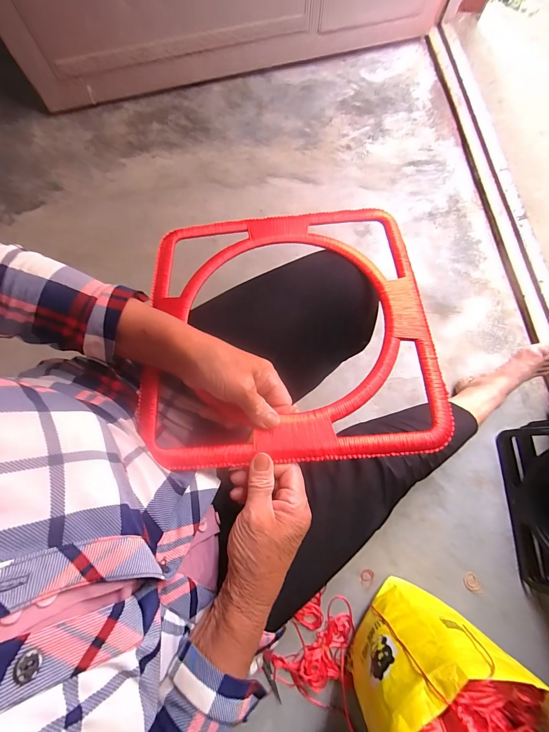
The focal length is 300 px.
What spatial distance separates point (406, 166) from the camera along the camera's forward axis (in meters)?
0.930

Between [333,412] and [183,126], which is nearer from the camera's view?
[333,412]

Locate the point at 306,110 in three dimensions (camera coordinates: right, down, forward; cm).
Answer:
(10.7, -84.6, 100.0)

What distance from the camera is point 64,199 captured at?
0.896 metres

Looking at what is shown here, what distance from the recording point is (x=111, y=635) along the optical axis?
18.3 centimetres

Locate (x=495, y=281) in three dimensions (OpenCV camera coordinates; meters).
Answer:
(0.608, -0.232, 0.831)

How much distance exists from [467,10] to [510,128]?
44.3 centimetres

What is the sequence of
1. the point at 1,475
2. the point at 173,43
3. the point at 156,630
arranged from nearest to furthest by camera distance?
the point at 1,475 → the point at 156,630 → the point at 173,43

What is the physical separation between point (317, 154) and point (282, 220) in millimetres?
693

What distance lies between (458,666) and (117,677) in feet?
1.544

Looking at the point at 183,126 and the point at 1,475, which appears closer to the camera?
the point at 1,475

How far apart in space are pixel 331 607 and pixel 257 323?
0.612m

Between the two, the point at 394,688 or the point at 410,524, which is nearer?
the point at 394,688

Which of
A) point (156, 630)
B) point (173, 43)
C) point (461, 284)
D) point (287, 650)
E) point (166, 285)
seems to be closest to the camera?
point (156, 630)

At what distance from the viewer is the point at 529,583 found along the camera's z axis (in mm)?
626

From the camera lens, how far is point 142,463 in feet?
0.911

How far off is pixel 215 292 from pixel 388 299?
216 mm

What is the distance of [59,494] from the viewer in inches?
7.68

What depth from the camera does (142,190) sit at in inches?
35.35

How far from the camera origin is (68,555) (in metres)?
0.193

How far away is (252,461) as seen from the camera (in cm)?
30.0

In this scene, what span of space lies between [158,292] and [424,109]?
44.70 inches

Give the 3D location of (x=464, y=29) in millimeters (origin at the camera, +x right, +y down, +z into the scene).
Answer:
(635, -1121, 1009)
